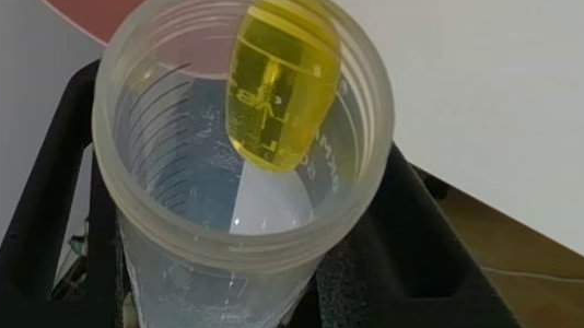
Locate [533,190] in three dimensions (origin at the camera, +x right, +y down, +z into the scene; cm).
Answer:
(10.7, 1.1, 35.0)

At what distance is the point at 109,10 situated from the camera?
268 millimetres

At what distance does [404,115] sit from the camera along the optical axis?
353 millimetres

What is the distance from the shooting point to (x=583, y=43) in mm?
267

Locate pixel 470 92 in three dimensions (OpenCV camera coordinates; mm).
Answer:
(73, -31, 317)

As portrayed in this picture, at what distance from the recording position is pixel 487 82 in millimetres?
307

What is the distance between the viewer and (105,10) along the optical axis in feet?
0.878

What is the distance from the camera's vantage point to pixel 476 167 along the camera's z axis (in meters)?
0.357

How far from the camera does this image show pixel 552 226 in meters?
0.363

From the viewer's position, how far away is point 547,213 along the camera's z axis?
358mm

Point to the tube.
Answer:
(214, 308)
